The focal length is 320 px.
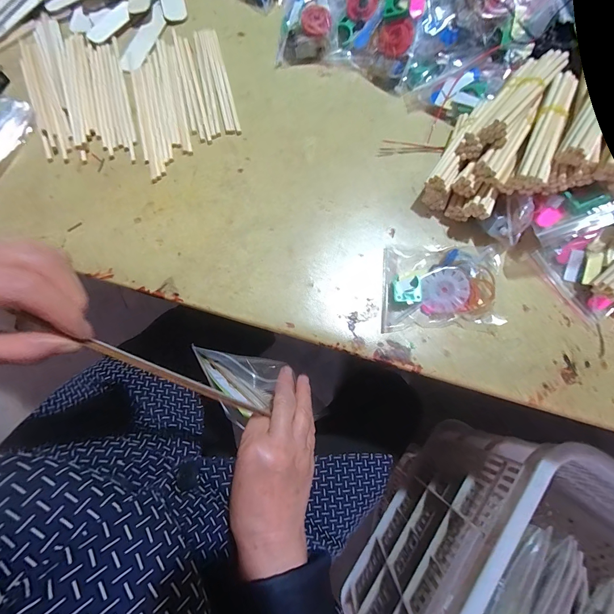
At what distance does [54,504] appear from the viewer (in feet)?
0.617

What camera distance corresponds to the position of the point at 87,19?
385mm

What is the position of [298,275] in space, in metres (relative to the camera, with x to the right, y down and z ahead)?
(-0.009, -0.029, 0.304)

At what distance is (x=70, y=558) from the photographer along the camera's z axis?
0.537ft

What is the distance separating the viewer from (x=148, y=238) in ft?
1.043

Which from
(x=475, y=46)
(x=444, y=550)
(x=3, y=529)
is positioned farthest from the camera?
(x=444, y=550)

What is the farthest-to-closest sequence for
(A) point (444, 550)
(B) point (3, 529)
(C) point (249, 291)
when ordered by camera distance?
(A) point (444, 550) → (C) point (249, 291) → (B) point (3, 529)

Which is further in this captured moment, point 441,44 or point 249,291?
point 441,44

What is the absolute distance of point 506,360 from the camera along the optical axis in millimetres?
282

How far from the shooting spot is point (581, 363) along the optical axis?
0.923 feet

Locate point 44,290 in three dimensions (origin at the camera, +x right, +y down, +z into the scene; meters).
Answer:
(-0.149, -0.009, 0.181)

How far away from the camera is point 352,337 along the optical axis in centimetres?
28.8

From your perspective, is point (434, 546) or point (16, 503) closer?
point (16, 503)

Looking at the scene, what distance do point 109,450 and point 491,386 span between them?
37.6 cm

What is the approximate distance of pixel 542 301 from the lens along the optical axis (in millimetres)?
297

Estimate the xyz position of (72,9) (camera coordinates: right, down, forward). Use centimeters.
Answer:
(-28.1, -35.5, 38.9)

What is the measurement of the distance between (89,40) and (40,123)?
124mm

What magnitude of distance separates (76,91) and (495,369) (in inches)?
20.19

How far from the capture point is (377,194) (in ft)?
1.072

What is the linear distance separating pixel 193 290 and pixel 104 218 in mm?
123

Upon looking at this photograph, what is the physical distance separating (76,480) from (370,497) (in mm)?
363

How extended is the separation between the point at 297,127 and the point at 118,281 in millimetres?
242

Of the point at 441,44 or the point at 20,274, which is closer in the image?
the point at 20,274
